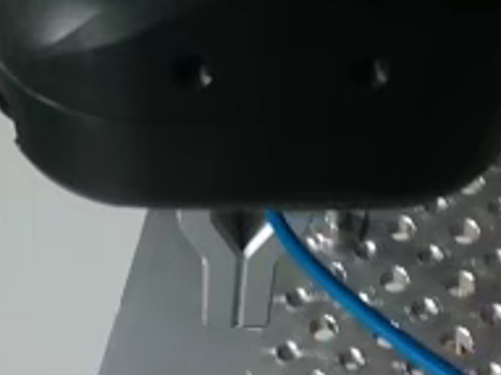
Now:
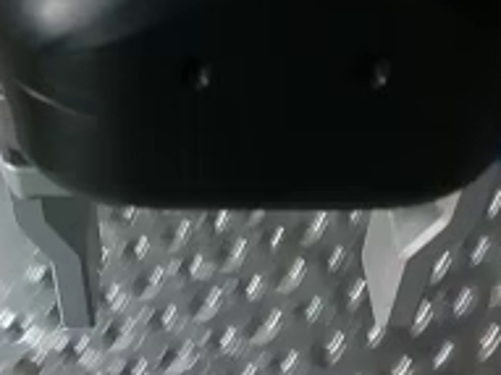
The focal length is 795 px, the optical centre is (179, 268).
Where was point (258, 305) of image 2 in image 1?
out of view
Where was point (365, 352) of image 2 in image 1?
out of view
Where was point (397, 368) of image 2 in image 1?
out of view
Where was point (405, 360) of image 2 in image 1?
out of view
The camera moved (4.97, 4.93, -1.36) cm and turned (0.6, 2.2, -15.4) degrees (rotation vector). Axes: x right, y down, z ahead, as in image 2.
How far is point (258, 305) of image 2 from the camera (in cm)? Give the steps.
Match in image 1: out of view, so can't triangulate
Estimated depth: about 25.0 cm
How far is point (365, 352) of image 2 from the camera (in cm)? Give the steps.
Match in image 1: out of view, so can't triangulate
Estimated depth: about 23.9 cm
